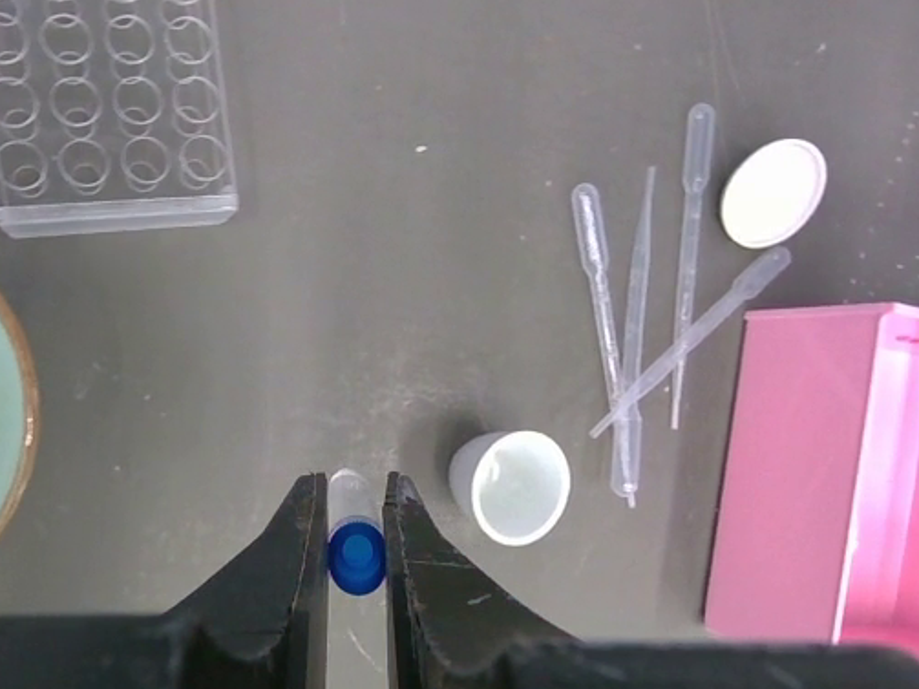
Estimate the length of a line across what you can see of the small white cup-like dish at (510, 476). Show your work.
Real span ≈ 4.4 cm
Edge pixels: (476, 518), (553, 441)
Apparent span = √((553 - 476)² + (518 - 441)²) = 109 px
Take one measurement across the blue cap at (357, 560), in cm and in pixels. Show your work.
Real span ≈ 1.4 cm
Edge pixels: (357, 521), (357, 594)
Apparent span = 594 - 521 = 73 px
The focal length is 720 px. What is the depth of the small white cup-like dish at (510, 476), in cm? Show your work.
Depth = focal length × real span / apparent span = 720 × 4.4 / 109 = 29.1 cm
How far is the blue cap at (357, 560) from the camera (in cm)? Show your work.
Depth = focal length × real span / apparent span = 720 × 1.4 / 73 = 13.8 cm
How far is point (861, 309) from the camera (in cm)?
30.5
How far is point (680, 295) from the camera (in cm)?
34.7
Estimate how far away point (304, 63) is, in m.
0.28
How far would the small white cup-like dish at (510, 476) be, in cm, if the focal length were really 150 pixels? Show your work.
Depth = focal length × real span / apparent span = 150 × 4.4 / 109 = 6.1 cm
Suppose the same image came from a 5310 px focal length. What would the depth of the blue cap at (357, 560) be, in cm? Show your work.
Depth = focal length × real span / apparent span = 5310 × 1.4 / 73 = 101.8 cm
